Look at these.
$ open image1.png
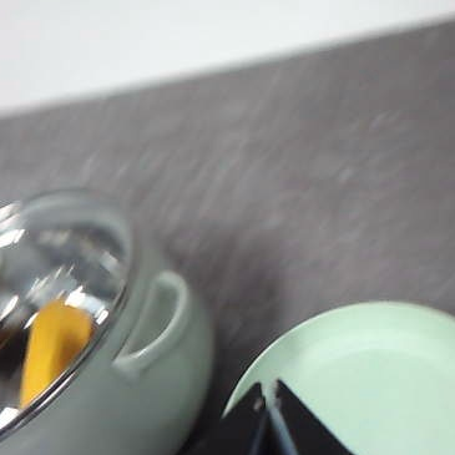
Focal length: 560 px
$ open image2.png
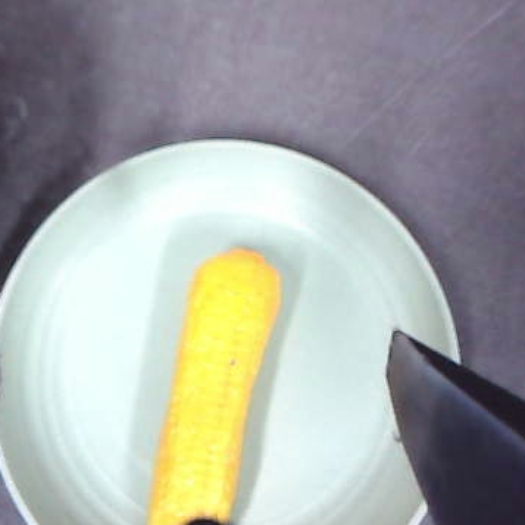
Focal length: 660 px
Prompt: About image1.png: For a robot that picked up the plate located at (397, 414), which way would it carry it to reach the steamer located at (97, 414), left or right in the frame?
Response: Left

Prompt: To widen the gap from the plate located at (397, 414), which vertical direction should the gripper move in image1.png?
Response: Up

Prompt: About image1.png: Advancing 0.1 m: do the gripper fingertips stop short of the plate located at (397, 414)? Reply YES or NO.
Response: YES

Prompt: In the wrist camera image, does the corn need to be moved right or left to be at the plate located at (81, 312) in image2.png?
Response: Left

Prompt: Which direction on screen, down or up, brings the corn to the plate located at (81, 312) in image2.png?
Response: Up

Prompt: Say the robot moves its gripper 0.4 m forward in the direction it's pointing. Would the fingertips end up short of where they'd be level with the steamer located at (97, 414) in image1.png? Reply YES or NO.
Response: NO

